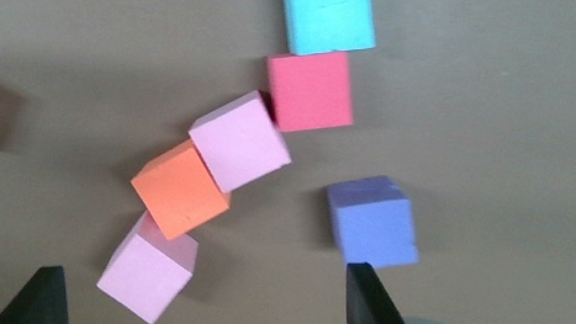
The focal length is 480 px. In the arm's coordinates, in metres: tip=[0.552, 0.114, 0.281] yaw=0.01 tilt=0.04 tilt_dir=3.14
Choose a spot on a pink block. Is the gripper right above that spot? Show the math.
Pink block: at (237, 138)
Where the gripper would land: (234, 137)
Offset right in the image ≈ 0.002 m
Offset up in the image ≈ -0.001 m
Image right, in the arm's axes = (cos(yaw), sin(yaw)) = (cos(0.01), sin(0.01)) = (1.000, 0.010)
Image up, in the arm's axes = (-sin(yaw), cos(yaw)) = (-0.010, 1.000)
Move = offset right · image right + offset up · image up = 0.002 · (1.000, 0.010) + (-0.001) · (-0.010, 1.000) = (0.002, -0.001) m
Goal = tip + move = (0.552, 0.114) + (0.002, -0.001) = (0.554, 0.113) m
Distance to move = √(0.002² + (-0.001)²) = 0.002 m
Lined up (within 0.02 m)? 0.002 < 0.02, so yes
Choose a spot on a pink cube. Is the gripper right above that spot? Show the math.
Pink cube: at (311, 85)
Where the gripper would land: (234, 137)
Offset right in the image ≈ 0.061 m
Offset up in the image ≈ 0.041 m
Image right, in the arm's axes = (cos(yaw), sin(yaw)) = (cos(0.01), sin(0.01)) = (1.000, 0.010)
Image up, in the arm's axes = (-sin(yaw), cos(yaw)) = (-0.010, 1.000)
Move = offset right · image right + offset up · image up = 0.061 · (1.000, 0.010) + 0.041 · (-0.010, 1.000) = (0.061, 0.042) m
Goal = tip + move = (0.552, 0.114) + (0.061, 0.042) = (0.613, 0.156) m
Distance to move = √(0.061² + 0.042²) = 0.074 m
Lined up (within 0.02 m)? 0.074 ≥ 0.02, so no
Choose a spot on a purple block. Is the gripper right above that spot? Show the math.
Purple block: at (371, 211)
Where the gripper would land: (234, 137)
Offset right in the image ≈ 0.112 m
Offset up in the image ≈ -0.063 m
Image right, in the arm's axes = (cos(yaw), sin(yaw)) = (cos(0.01), sin(0.01)) = (1.000, 0.010)
Image up, in the arm's axes = (-sin(yaw), cos(yaw)) = (-0.010, 1.000)
Move = offset right · image right + offset up · image up = 0.112 · (1.000, 0.010) + (-0.063) · (-0.010, 1.000) = (0.113, -0.062) m
Goal = tip + move = (0.552, 0.114) + (0.113, -0.062) = (0.665, 0.052) m
Distance to move = √(0.113² + (-0.062)²) = 0.129 m
Lined up (within 0.02 m)? 0.129 ≥ 0.02, so no
